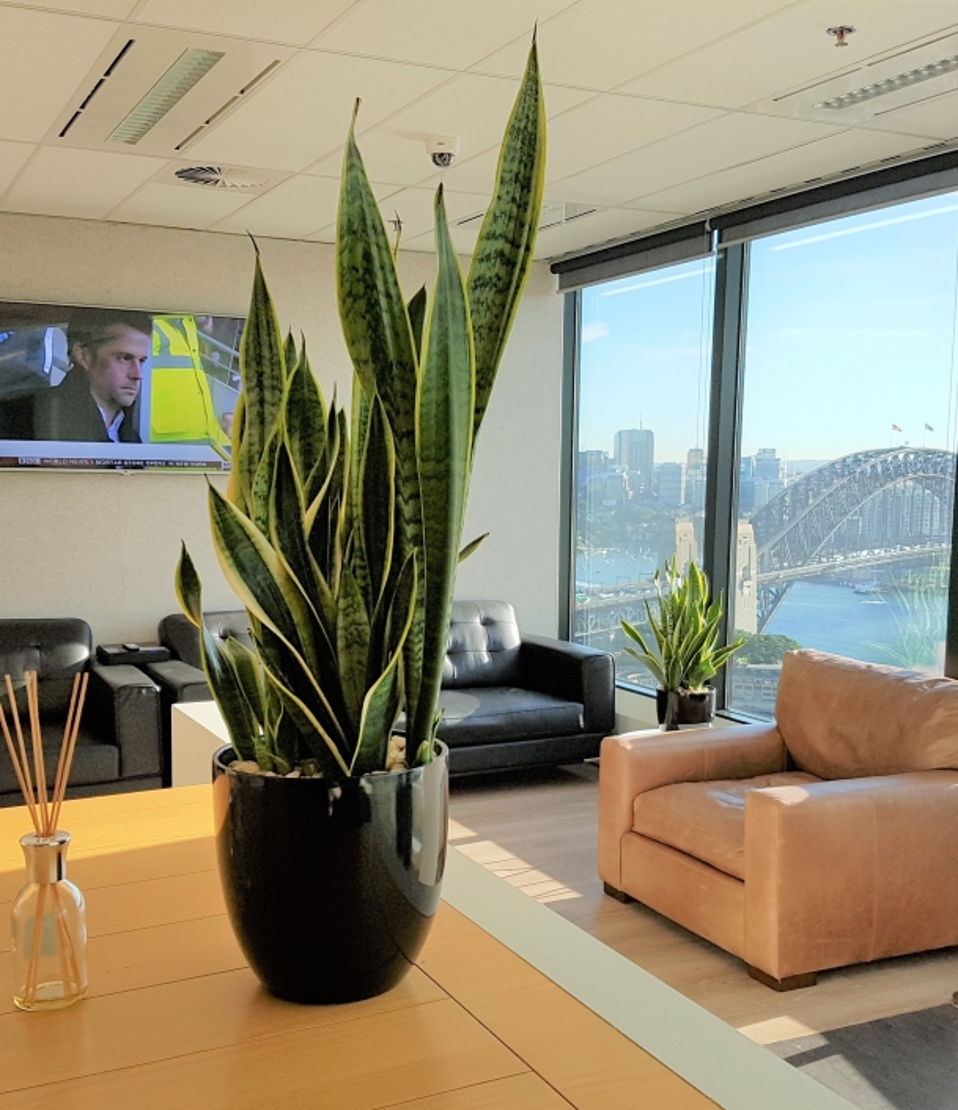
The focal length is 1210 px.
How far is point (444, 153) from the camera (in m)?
4.020
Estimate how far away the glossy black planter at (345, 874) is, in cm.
97.8
